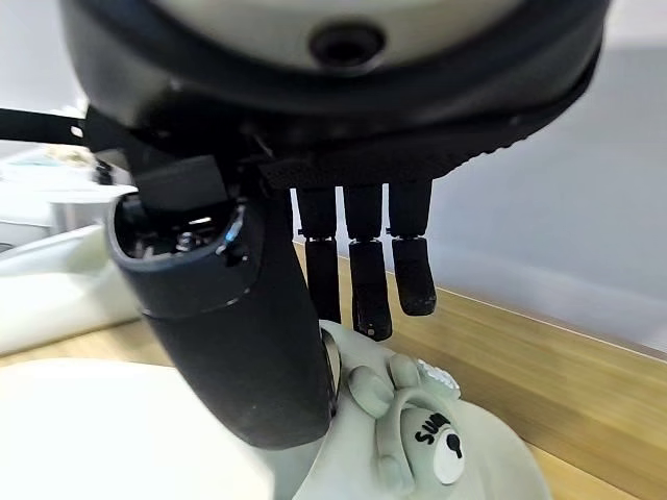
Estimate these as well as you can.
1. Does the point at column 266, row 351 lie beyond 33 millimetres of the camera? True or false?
True
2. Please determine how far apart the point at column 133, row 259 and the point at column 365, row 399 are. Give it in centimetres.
7.0 centimetres
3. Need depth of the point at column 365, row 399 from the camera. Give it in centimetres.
9.1 centimetres
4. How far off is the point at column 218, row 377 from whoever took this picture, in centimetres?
6.6 centimetres
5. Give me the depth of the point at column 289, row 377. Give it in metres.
0.071 metres
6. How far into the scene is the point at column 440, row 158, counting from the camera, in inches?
2.6 inches
